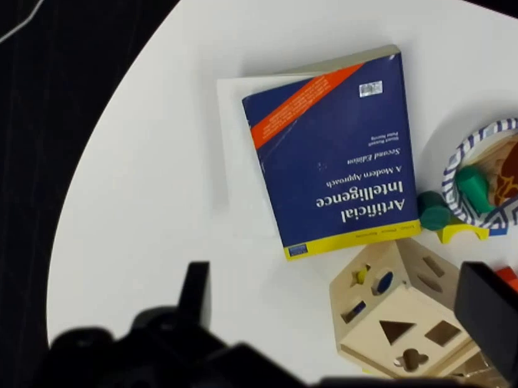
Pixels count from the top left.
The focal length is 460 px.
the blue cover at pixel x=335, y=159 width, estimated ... 18.2 cm
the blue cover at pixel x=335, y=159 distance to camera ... 56.7 cm
